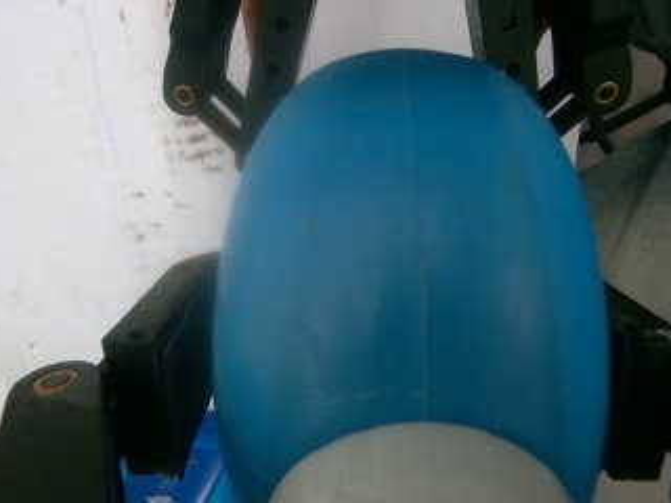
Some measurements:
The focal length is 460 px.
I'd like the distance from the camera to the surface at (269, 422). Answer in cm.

6.4 cm

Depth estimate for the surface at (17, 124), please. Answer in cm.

30.8 cm

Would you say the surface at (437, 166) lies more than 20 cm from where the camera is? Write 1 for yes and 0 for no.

0

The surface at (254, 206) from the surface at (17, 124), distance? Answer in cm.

32.5 cm

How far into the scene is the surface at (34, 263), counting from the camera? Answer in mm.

344 mm

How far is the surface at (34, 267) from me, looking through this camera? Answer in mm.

345 mm

